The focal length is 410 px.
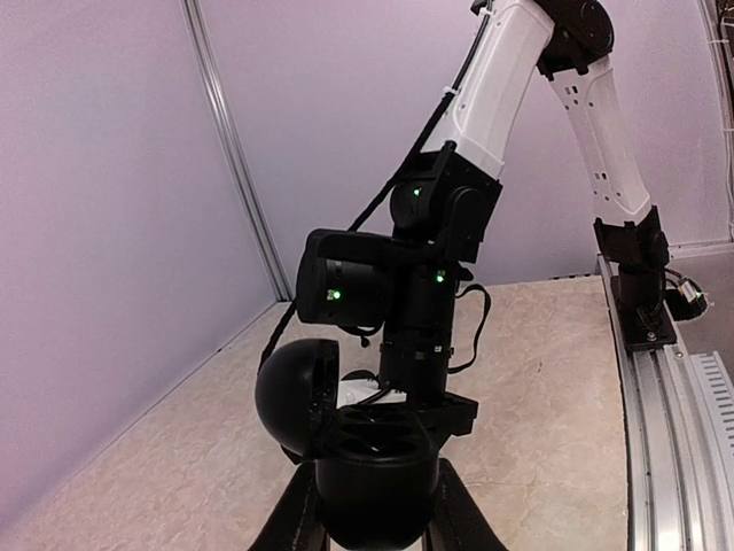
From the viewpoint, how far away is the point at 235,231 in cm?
91.0

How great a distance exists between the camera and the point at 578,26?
299 millimetres

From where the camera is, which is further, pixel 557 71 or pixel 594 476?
pixel 557 71

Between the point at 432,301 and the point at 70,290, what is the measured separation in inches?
23.46

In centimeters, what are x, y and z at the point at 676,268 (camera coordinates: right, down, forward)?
(50.9, -1.4, 53.6)

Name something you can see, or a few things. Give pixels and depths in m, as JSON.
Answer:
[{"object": "charging case", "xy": [373, 471], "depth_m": 0.066}]

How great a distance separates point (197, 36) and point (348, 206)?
56.4cm

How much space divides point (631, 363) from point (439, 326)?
10.95 inches

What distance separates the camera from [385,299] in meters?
0.295

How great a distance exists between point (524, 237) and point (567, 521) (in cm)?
54.7

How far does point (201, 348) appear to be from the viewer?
787mm

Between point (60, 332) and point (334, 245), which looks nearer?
point (334, 245)

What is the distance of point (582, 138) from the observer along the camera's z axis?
1.282 feet

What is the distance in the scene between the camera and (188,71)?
0.794m

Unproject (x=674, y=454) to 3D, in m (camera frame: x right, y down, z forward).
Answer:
(0.274, 0.159, 0.265)

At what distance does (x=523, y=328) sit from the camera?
0.544m

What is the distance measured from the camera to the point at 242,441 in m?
0.484

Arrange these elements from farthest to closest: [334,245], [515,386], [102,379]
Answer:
[102,379], [515,386], [334,245]
